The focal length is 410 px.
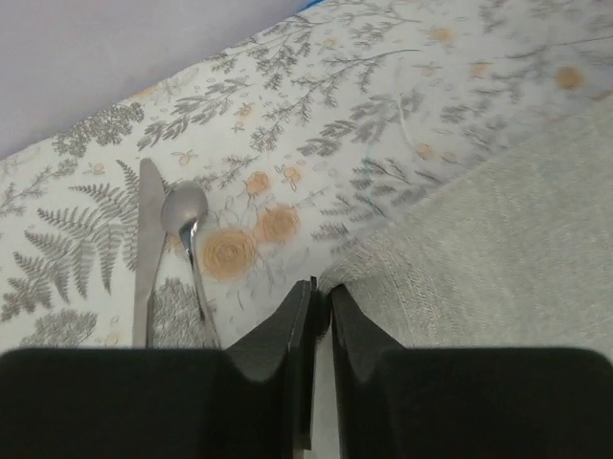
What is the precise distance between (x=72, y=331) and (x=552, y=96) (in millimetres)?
389

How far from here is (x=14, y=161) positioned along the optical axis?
36.0 centimetres

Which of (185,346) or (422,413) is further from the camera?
(185,346)

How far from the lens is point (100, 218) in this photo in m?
0.324

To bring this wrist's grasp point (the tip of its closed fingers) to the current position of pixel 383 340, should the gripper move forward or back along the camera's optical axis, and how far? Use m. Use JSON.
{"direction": "back", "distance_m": 0.060}

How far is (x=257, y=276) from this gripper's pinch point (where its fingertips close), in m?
0.142

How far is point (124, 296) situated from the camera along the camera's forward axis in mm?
295

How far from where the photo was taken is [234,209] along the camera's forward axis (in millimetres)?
308

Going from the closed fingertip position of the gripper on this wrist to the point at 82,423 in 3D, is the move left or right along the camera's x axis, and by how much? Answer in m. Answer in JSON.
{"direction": "left", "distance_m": 0.023}

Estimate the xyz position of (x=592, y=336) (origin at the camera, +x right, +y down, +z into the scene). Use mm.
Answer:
(151, 56, 207)

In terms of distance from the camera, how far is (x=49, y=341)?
29.2 centimetres

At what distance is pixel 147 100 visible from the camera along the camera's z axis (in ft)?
1.190

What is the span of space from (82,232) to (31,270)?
0.046 metres

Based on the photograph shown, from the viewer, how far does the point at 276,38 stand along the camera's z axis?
1.204ft

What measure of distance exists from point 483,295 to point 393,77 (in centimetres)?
20.0

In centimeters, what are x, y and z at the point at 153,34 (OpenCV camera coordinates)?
(-12.3, -15.8, 33.9)

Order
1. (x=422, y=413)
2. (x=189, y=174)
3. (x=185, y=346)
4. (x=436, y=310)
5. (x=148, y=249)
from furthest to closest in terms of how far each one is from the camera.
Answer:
1. (x=189, y=174)
2. (x=148, y=249)
3. (x=185, y=346)
4. (x=436, y=310)
5. (x=422, y=413)

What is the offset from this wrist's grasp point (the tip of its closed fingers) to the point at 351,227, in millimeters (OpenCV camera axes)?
(26, -22, 138)

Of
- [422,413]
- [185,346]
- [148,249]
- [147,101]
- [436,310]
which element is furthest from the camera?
[147,101]

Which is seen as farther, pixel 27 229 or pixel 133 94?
pixel 133 94

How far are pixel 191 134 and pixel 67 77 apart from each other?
0.345 feet

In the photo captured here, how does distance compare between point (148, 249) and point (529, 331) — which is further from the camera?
point (148, 249)

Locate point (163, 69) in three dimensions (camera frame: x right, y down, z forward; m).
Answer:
(-0.125, -0.141, 0.369)

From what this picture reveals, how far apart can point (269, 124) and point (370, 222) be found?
117mm

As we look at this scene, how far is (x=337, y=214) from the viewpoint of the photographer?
0.293 meters

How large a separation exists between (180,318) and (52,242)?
0.417 ft

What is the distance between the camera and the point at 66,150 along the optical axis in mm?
355
